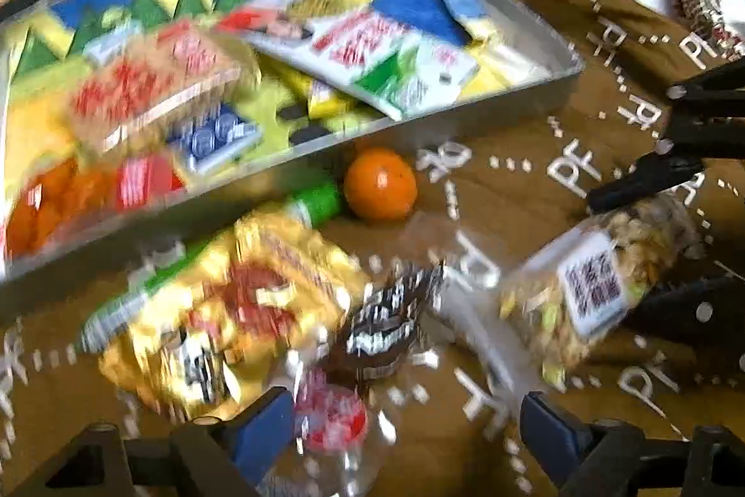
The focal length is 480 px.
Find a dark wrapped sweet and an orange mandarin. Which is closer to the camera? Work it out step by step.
Dark wrapped sweet: pixel (385, 321), depth ~ 16.4 cm
Orange mandarin: pixel (380, 184), depth ~ 20.5 cm
Compare the depths: 16.4 < 20.5
Closer to the camera: dark wrapped sweet
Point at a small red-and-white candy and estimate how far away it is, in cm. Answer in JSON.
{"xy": [331, 417], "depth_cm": 16.3}
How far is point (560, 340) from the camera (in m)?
0.17
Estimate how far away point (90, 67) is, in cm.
24.7
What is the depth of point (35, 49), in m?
0.24
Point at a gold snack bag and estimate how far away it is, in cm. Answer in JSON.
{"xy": [225, 314], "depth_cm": 17.0}
